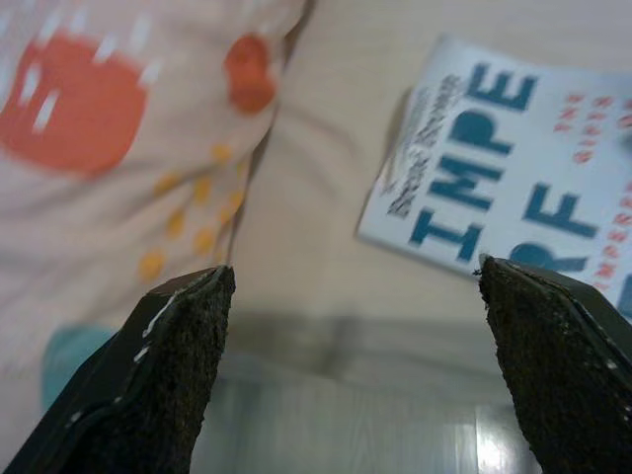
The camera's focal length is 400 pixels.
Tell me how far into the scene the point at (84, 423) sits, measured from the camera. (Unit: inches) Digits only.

2.2

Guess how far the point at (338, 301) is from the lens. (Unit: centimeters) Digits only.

26.3

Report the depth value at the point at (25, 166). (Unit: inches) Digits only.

7.1

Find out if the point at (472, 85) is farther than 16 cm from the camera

yes

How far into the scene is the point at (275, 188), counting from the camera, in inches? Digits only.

11.9

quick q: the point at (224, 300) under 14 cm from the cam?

yes

